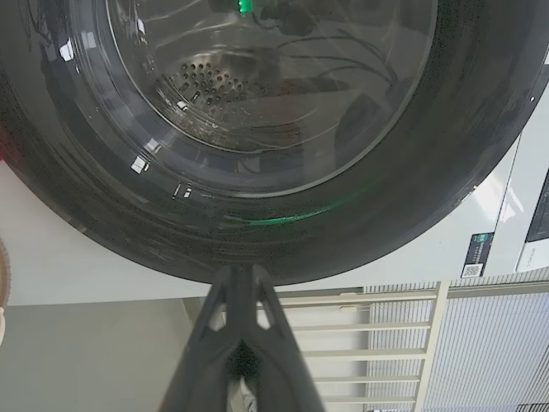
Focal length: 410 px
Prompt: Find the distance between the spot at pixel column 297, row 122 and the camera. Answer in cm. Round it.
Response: That's 39 cm.

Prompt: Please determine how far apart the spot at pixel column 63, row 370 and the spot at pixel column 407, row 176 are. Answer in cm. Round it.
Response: It's about 77 cm.

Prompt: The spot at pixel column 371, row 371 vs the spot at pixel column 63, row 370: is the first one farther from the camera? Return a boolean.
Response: true

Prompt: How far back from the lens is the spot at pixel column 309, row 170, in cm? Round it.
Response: Approximately 40 cm.

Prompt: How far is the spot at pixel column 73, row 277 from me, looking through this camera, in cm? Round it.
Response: Its depth is about 48 cm.

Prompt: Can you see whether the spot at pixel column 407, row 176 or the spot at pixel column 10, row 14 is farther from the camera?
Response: The spot at pixel column 407, row 176 is farther.

